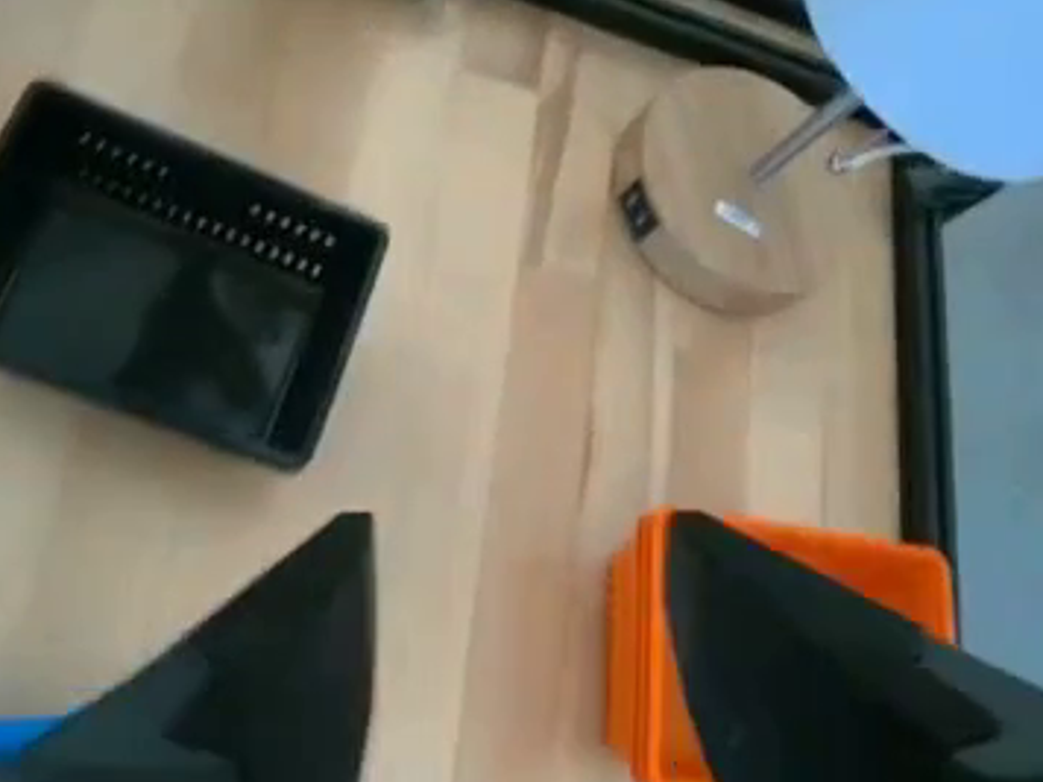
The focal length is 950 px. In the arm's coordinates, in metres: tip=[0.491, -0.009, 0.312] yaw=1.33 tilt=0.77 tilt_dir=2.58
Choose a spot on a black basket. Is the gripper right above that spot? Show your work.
Black basket: at (145, 276)
Going straight down, the gripper lands at: (251, 698)
Gap right in the picture ~ -0.063 m
Gap up in the picture ~ 0.182 m
Picture right, in the arm's axes = (cos(yaw), sin(yaw)) = (cos(1.33), sin(1.33)) = (0.238, 0.971)
Picture up, in the arm's axes = (-sin(yaw), cos(yaw)) = (-0.971, 0.238)
Move = gap right * picture right + gap up * picture up = -0.063 * (0.238, 0.971) + 0.182 * (-0.971, 0.238) = (-0.192, -0.018) m
Goal = tip + move = (0.491, -0.009) + (-0.192, -0.018) = (0.299, -0.027) m
Distance to move = sqrt((-0.192)**2 + (-0.018)**2) = 0.193 m
Lined up (within 0.02 m)? 0.193 >= 0.02, so no
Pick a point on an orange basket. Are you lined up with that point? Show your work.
Orange basket: at (895, 572)
Going straight down, the gripper lands at: (251, 698)
Gap right in the picture ~ 0.297 m
Gap up in the picture ~ 0.060 m
Picture right, in the arm's axes = (cos(yaw), sin(yaw)) = (cos(1.33), sin(1.33)) = (0.238, 0.971)
Picture up, in the arm's axes = (-sin(yaw), cos(yaw)) = (-0.971, 0.238)
Move = gap right * picture right + gap up * picture up = 0.297 * (0.238, 0.971) + 0.060 * (-0.971, 0.238) = (0.012, 0.303) m
Goal = tip + move = (0.491, -0.009) + (0.012, 0.303) = (0.503, 0.294) m
Distance to move = sqrt(0.012**2 + 0.303**2) = 0.303 m
Lined up (within 0.02 m)? 0.303 >= 0.02, so no
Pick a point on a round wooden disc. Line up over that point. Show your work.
Round wooden disc: at (719, 232)
Going straight down, the gripper lands at: (251, 698)
Gap right in the picture ~ 0.229 m
Gap up in the picture ~ 0.243 m
Picture right, in the arm's axes = (cos(yaw), sin(yaw)) = (cos(1.33), sin(1.33)) = (0.238, 0.971)
Picture up, in the arm's axes = (-sin(yaw), cos(yaw)) = (-0.971, 0.238)
Move = gap right * picture right + gap up * picture up = 0.229 * (0.238, 0.971) + 0.243 * (-0.971, 0.238) = (-0.181, 0.280) m
Goal = tip + move = (0.491, -0.009) + (-0.181, 0.280) = (0.310, 0.271) m
Distance to move = sqrt((-0.181)**2 + 0.280**2) = 0.333 m
Lined up before moving (within 0.02 m)? 0.333 >= 0.02, so no
